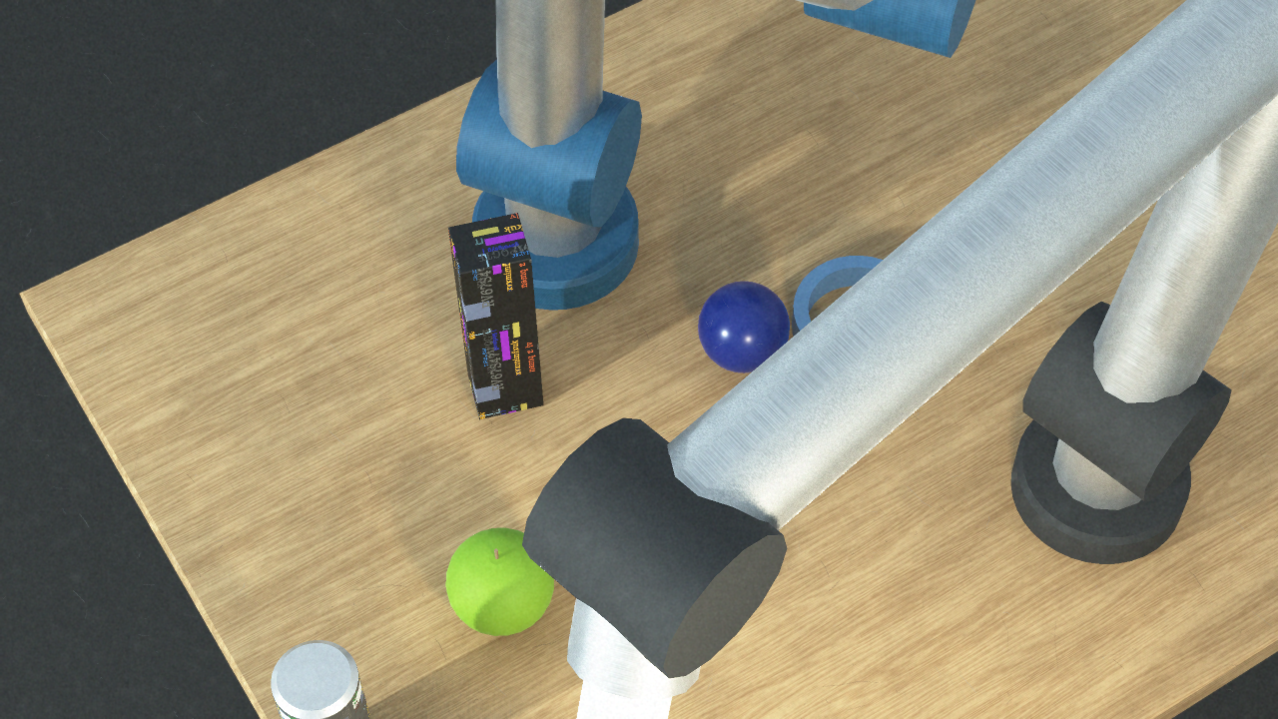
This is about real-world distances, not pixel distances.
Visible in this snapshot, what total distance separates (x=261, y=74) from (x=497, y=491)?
60.50 inches

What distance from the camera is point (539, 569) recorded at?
4.735 feet

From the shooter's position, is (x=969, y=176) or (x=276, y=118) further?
(x=276, y=118)

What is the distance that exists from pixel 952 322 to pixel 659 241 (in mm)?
578

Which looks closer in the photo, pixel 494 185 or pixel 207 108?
pixel 494 185

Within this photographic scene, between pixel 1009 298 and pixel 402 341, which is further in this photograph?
pixel 402 341

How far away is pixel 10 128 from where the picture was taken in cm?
289.4

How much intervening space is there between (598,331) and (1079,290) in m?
0.363

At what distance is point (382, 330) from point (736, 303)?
0.886 ft

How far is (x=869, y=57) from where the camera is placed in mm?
1764

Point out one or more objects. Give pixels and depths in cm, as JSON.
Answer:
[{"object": "box", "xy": [497, 315], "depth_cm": 147.3}]

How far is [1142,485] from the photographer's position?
1.401 metres

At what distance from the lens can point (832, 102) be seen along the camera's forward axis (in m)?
1.738

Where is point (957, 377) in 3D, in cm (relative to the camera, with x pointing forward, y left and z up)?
(159.2, -23.3, -1.4)

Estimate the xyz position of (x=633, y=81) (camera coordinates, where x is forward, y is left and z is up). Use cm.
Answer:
(175.2, 0.4, 22.4)

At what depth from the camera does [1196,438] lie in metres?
1.429

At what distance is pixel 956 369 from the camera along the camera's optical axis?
1.124 meters

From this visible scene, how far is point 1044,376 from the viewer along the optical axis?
142.0 cm
